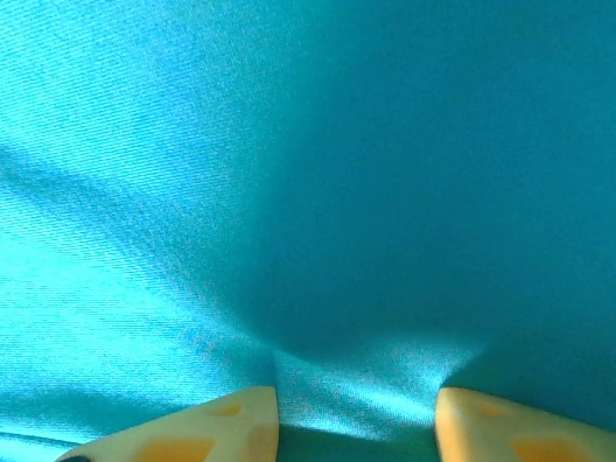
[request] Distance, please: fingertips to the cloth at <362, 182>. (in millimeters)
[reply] Right now, the cloth at <362, 182> is 48 mm from the gripper tips.
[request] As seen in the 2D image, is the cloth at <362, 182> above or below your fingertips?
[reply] In the 2D image, the cloth at <362, 182> is above the fingertips.
